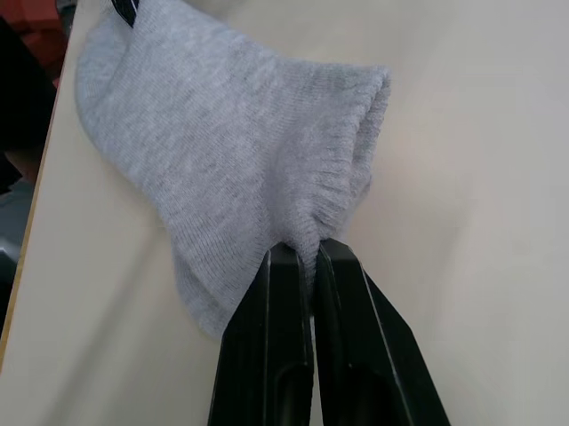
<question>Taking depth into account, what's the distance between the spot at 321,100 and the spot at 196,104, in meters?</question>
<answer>~0.054 meters</answer>
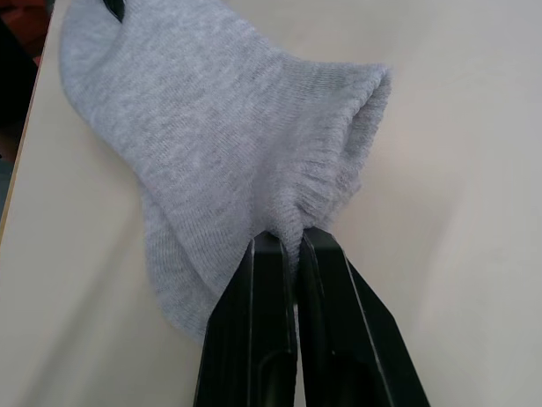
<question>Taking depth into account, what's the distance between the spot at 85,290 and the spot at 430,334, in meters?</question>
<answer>~0.135 meters</answer>
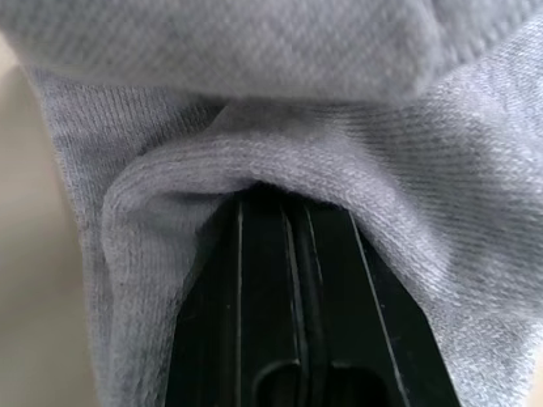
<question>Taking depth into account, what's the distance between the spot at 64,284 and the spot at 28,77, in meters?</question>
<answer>~0.042 meters</answer>
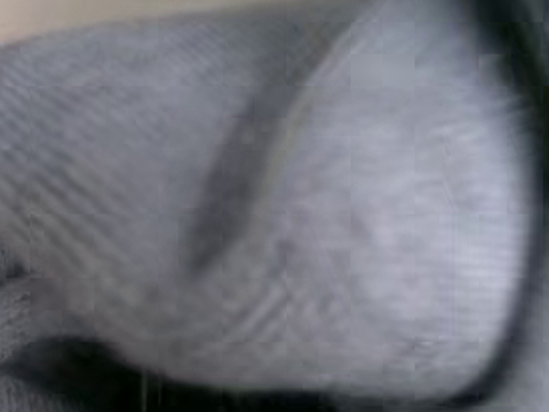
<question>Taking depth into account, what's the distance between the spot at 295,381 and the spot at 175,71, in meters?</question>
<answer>~0.027 meters</answer>
